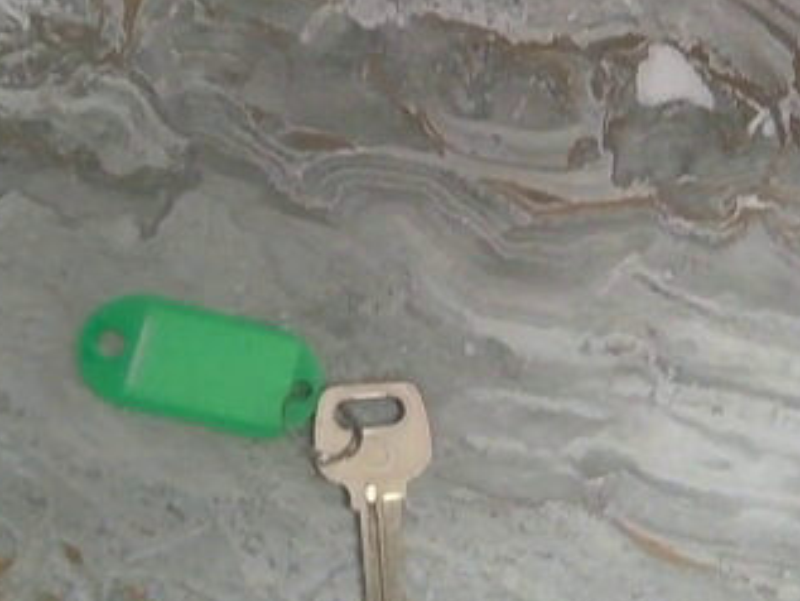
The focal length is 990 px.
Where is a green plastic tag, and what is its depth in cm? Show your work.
Position in the image: (157, 354)
Opposite edges: (82, 338), (318, 393)
Apparent size = √((318 - 82)² + (393 - 338)²) = 242 px
True size ≈ 4.8 cm
Depth = focal length × true size / apparent size = 990 × 4.8 / 242 = 19.6 cm
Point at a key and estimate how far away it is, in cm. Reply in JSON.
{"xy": [369, 433], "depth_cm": 20.4}
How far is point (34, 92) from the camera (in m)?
0.211
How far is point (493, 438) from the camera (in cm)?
21.2
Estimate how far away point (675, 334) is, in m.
0.231
